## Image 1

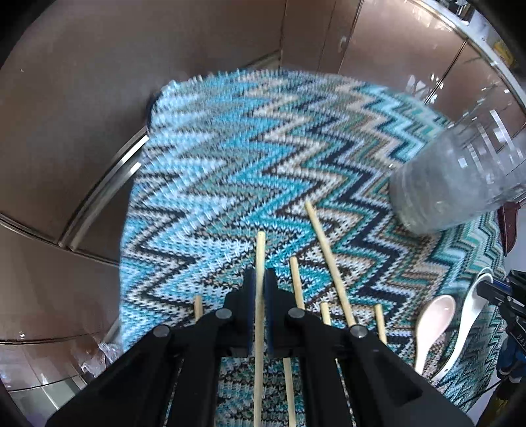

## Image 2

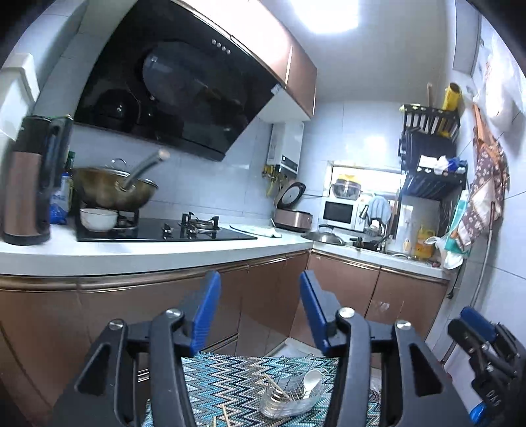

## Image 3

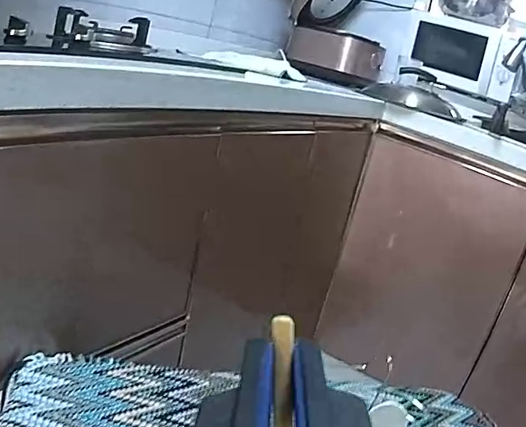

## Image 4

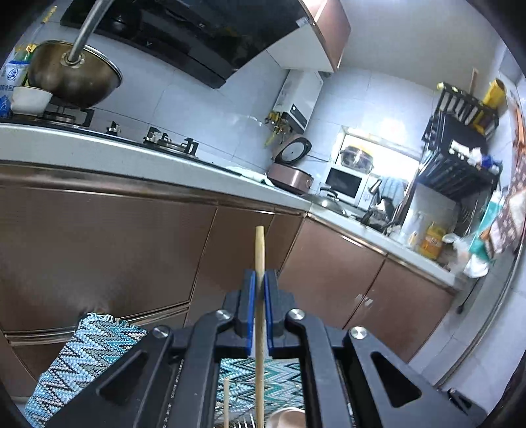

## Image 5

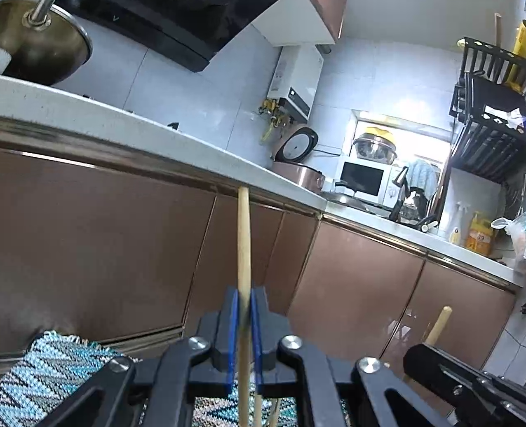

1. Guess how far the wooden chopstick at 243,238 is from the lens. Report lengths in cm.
12.8 cm
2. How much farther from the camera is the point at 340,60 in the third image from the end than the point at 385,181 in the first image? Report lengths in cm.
131.0 cm
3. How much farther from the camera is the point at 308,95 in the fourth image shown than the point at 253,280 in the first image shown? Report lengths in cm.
116.7 cm
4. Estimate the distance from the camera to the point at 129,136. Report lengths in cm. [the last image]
29.8 cm
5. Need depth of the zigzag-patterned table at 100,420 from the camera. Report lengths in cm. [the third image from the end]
46.1 cm
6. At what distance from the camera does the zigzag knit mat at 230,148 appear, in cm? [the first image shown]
17.7 cm
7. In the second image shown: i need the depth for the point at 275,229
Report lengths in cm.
163.2 cm
